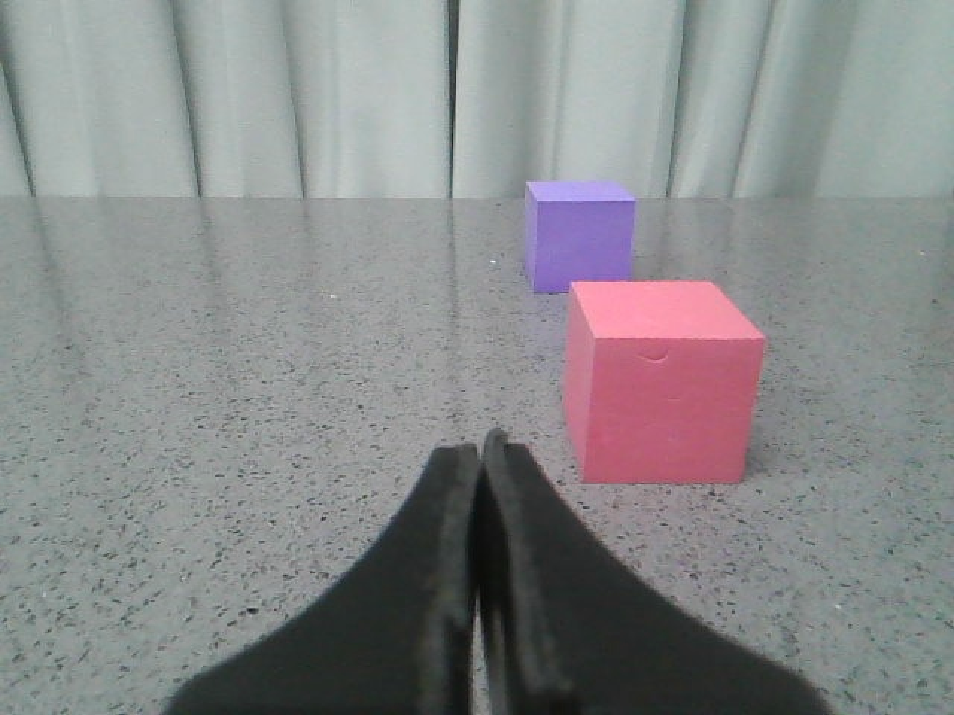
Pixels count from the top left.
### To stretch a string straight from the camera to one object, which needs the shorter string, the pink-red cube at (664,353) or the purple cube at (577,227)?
the pink-red cube

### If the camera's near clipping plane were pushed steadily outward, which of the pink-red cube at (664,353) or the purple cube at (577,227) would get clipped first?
the pink-red cube

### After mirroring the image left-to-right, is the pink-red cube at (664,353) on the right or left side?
left

